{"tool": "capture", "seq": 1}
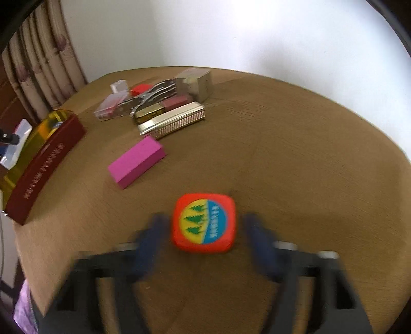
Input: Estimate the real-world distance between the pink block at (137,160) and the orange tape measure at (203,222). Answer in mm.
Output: About 96 millimetres.
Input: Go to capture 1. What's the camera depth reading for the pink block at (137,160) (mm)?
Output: About 151 millimetres from the camera.
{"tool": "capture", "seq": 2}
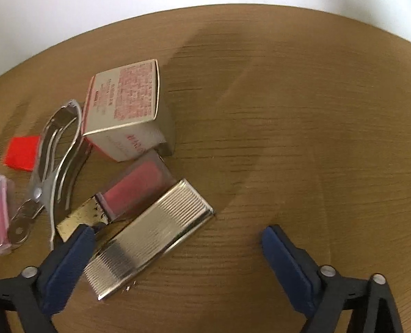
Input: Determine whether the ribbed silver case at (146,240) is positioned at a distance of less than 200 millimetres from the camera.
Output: yes
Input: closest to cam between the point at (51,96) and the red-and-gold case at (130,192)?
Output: The red-and-gold case at (130,192) is nearer the lens.
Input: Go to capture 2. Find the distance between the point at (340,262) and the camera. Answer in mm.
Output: 117 millimetres.
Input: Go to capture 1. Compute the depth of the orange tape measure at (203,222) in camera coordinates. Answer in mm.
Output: That's 103 millimetres.
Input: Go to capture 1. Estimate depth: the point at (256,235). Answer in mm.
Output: I'd say 85 millimetres.
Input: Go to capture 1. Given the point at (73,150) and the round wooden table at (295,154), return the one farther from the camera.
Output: The more distant is the point at (73,150).
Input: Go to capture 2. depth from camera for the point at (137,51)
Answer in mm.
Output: 191 millimetres.
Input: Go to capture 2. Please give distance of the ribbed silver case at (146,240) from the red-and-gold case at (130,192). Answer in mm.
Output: Close to 30 millimetres.
